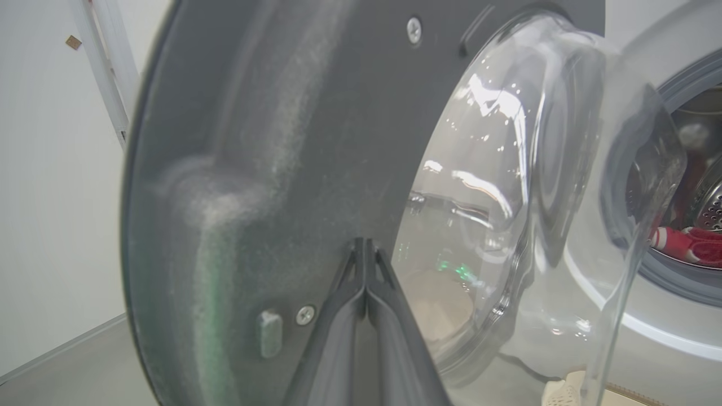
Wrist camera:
**is the spot at pixel x=652, y=368 nearer to camera compared to the spot at pixel x=641, y=18**
no

**What's the range from the camera to the spot at pixel x=652, y=265 (centimetres)?**
34.9

**Length of the straight line joining the spot at pixel x=641, y=18 and the spot at pixel x=652, y=265 (centimetres)?**
30.8

